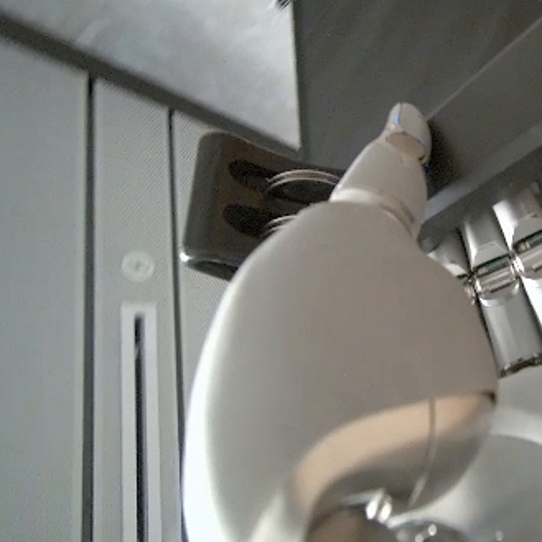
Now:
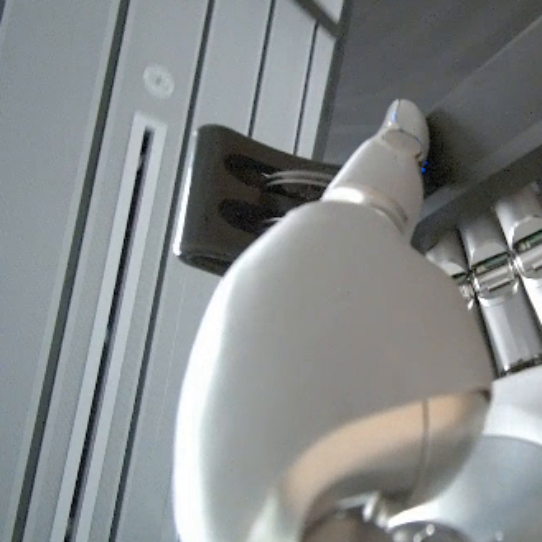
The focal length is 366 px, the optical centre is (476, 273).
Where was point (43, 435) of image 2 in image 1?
out of view
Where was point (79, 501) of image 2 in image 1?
out of view
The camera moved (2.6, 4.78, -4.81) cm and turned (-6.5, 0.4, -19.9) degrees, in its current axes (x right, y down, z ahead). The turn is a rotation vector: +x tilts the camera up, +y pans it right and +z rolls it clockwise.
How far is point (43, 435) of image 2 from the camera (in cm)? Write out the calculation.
Same point in image 1: out of view, so can't triangulate
Depth ~ 96.7 cm
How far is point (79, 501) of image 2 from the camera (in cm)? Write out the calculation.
Same point in image 1: out of view, so can't triangulate
Depth ~ 102.6 cm
